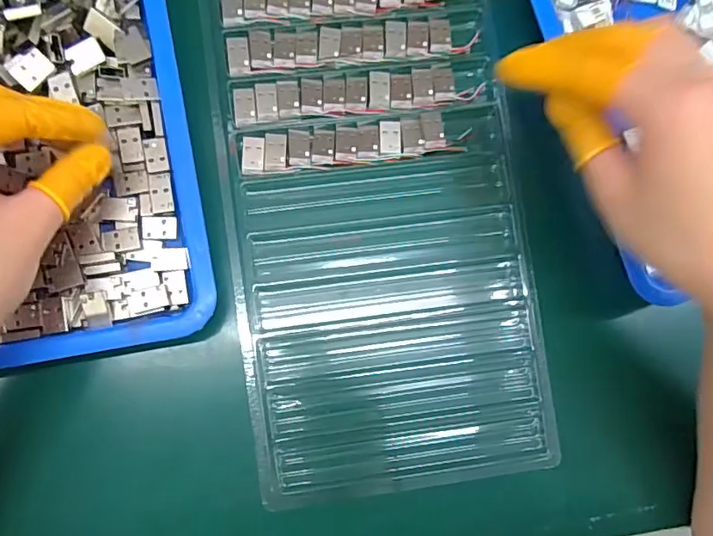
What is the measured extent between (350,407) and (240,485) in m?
0.07

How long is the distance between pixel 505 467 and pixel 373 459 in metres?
0.07

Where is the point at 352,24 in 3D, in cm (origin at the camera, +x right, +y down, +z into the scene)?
(-0.3, -13.3, 30.3)

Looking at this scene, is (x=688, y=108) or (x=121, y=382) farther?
(x=121, y=382)

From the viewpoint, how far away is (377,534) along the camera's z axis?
0.852ft

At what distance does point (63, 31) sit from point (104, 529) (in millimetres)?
256

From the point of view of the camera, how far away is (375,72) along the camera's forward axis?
298 millimetres

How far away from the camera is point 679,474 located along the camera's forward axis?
276mm

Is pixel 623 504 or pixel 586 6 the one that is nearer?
pixel 623 504

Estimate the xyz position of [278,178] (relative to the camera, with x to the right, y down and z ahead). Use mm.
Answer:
(-43, -47, 282)

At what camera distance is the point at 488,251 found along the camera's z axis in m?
0.29

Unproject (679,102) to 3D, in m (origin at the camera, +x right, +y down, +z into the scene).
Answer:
(0.122, -0.061, 0.206)

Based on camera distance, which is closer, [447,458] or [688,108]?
[688,108]

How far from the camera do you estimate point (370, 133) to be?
0.955 ft

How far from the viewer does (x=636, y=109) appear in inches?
8.50

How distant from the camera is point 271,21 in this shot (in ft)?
0.97

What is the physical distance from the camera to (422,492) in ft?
0.87

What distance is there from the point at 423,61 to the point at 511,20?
0.209 ft

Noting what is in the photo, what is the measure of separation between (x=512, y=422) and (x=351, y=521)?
105mm

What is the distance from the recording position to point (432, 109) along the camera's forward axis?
296 mm

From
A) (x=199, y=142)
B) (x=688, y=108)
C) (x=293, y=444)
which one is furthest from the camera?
(x=199, y=142)

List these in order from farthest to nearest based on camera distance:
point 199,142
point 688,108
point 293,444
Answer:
point 199,142 → point 293,444 → point 688,108

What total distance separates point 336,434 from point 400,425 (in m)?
0.04
